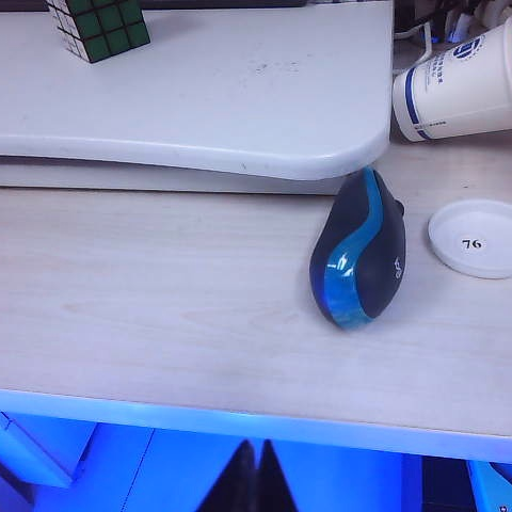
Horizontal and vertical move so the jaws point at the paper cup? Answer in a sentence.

Go 0.114 metres to the right and 0.013 metres up.

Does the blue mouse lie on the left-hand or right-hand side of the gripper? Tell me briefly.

Right, as far as I can tell.

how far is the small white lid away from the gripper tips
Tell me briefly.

0.247 metres from the fingertips.

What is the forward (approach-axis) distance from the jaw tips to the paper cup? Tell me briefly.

About 0.280 metres.

